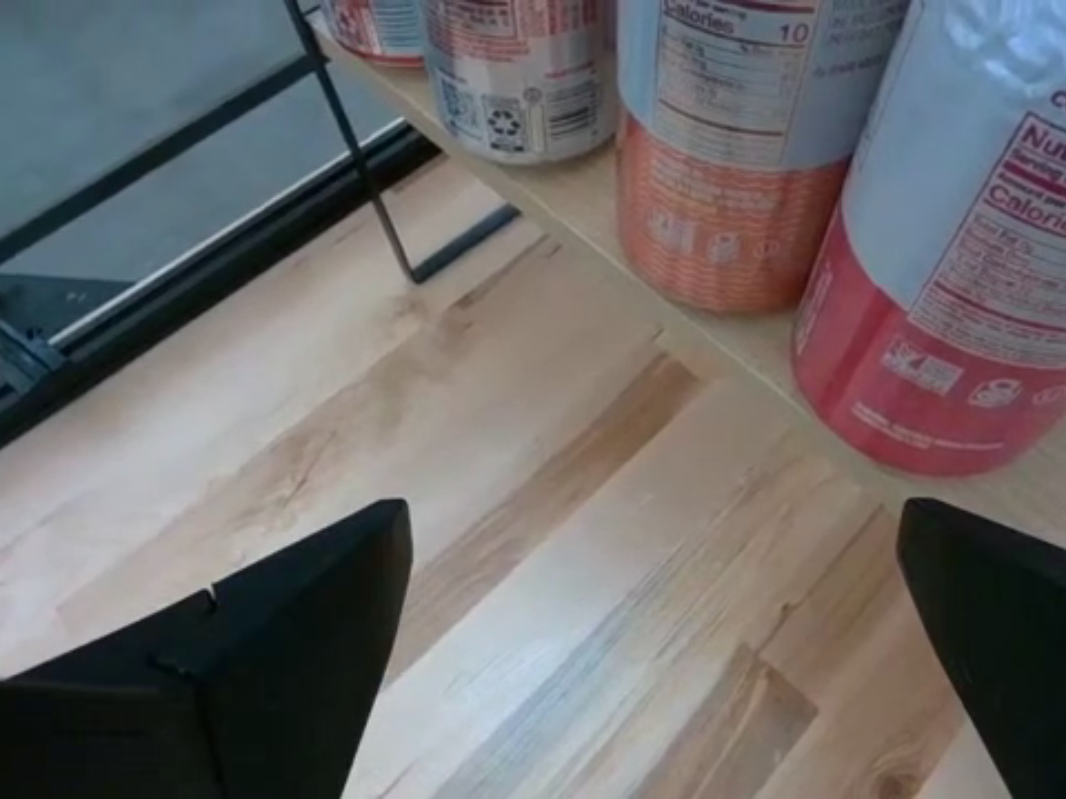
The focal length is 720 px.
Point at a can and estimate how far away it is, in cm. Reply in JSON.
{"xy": [749, 76], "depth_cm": 13.2}
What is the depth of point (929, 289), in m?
0.139
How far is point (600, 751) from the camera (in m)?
0.277
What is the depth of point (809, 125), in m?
0.139
